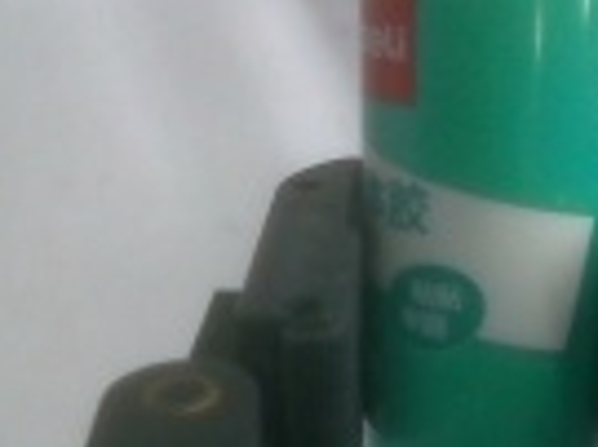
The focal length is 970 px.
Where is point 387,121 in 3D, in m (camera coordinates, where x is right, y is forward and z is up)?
(0.008, 0.081, 0.009)

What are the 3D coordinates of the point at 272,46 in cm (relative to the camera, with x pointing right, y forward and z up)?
(-0.6, 22.4, 4.1)

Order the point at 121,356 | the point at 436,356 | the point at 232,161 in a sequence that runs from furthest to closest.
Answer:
the point at 232,161, the point at 121,356, the point at 436,356

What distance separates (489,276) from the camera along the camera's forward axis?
7.7cm

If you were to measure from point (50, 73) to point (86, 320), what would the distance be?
4.7cm

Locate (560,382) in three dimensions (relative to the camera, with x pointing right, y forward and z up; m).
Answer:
(0.022, 0.080, -0.013)

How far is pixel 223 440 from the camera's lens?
0.204 feet

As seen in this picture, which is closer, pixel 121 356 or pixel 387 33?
pixel 387 33

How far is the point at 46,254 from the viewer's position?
0.17 m

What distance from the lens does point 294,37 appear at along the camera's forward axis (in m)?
0.23

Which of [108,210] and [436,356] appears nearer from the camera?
[436,356]

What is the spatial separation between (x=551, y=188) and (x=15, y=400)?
10.7 cm

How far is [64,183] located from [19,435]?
0.04 m

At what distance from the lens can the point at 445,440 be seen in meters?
0.08

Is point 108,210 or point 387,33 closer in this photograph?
point 387,33

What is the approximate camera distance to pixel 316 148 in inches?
8.73

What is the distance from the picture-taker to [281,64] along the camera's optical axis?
8.81 inches

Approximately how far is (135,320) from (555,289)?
10.9cm

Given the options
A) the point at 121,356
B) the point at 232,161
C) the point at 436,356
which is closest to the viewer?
the point at 436,356

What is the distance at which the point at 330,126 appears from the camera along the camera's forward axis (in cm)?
22.7

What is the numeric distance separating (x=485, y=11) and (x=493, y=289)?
0.02 m

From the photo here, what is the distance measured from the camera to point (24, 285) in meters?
0.17
